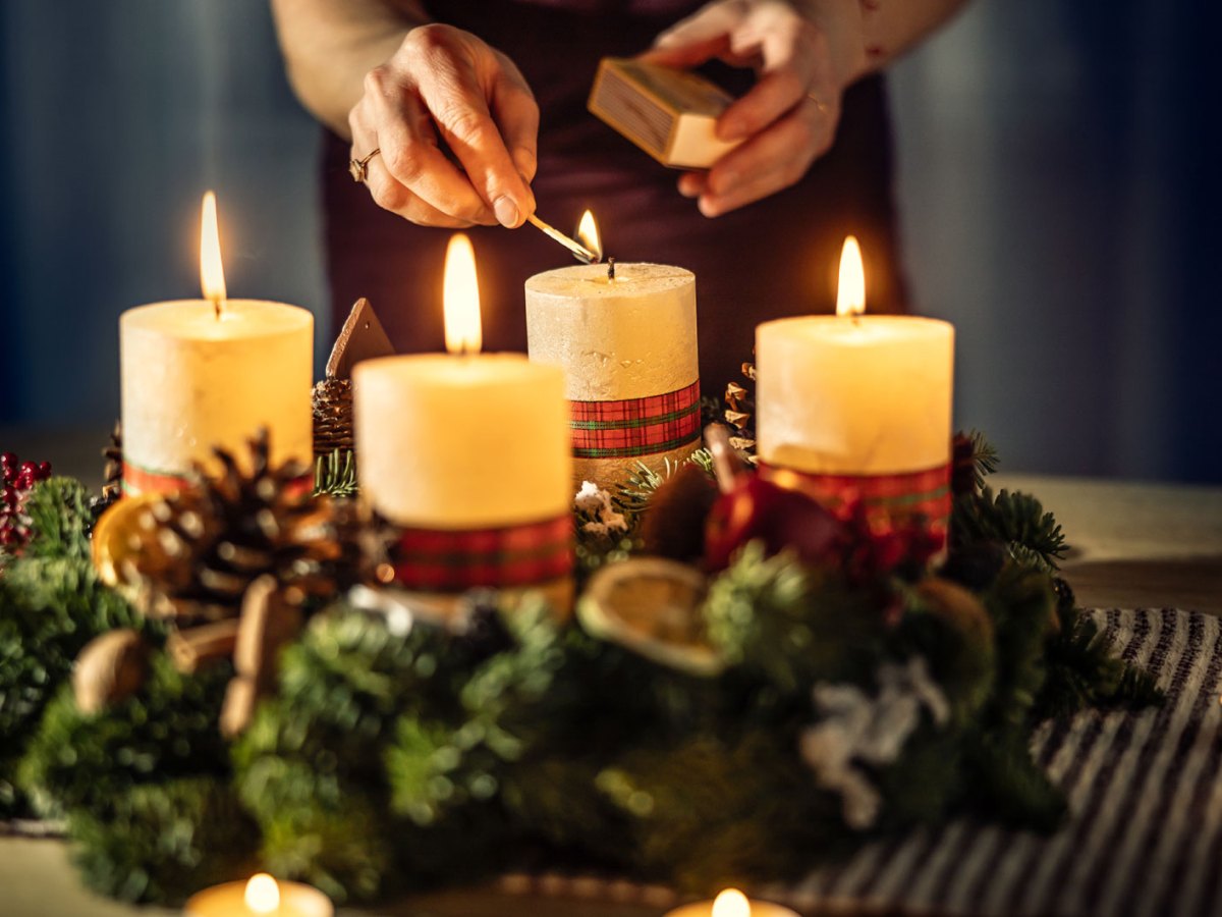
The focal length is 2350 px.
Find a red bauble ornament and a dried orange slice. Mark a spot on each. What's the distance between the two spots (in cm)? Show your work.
Red bauble ornament: pixel (763, 514), depth ~ 75.7 cm
Dried orange slice: pixel (652, 612), depth ~ 72.2 cm
Offset in the image plane ~ 4.7 cm
Depth offset = 75.7 - 72.2 = 3.5 cm
Total distance = sqrt(offset in the image plane**2 + depth offset**2) = sqrt(4.7**2 + 3.5**2) = 5.9 cm
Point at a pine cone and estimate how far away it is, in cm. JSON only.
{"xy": [239, 540], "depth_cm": 76.4}
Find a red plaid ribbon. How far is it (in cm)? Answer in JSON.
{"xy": [879, 494], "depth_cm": 81.6}
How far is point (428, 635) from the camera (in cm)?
72.4
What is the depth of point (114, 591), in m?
0.801
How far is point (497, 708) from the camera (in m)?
0.699
